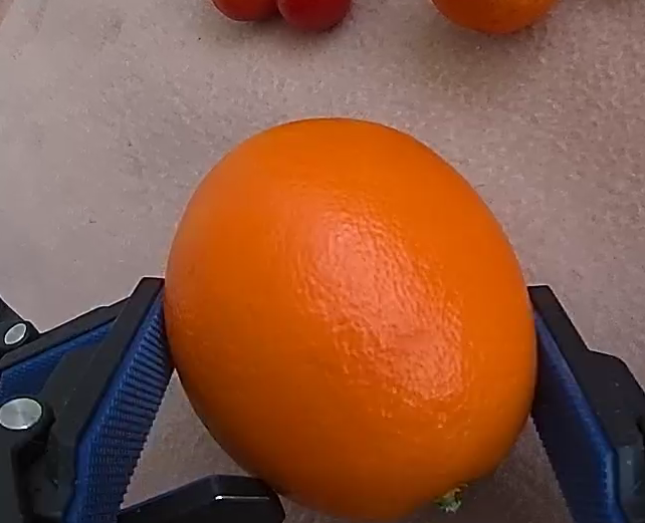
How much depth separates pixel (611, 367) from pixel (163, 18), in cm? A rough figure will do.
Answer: 14 centimetres
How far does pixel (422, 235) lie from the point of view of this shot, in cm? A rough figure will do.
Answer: 9 centimetres
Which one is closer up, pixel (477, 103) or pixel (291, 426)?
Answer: pixel (291, 426)
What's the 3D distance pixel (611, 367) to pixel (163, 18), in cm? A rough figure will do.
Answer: 22 centimetres
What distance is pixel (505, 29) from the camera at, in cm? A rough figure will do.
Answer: 14 centimetres
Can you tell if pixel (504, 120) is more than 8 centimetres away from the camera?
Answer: yes
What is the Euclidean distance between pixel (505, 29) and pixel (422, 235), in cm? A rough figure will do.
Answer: 8 centimetres
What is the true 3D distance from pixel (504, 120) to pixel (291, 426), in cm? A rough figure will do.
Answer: 10 centimetres
